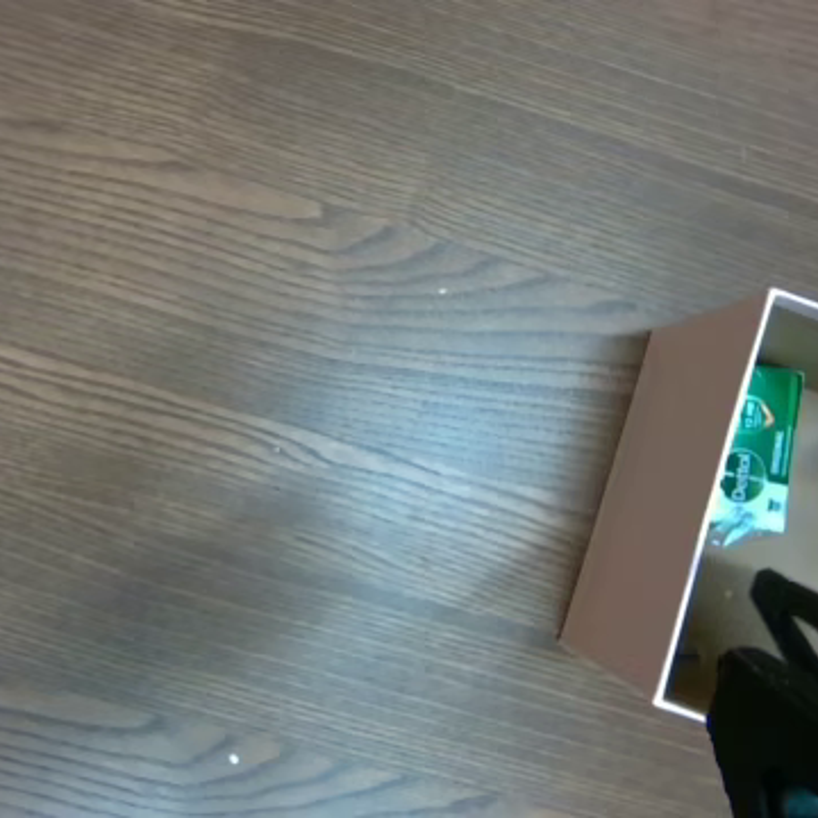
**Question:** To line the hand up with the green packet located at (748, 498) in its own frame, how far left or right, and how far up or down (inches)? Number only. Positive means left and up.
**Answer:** -8.2, -5.5

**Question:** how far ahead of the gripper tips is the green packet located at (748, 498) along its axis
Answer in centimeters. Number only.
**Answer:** 25.7

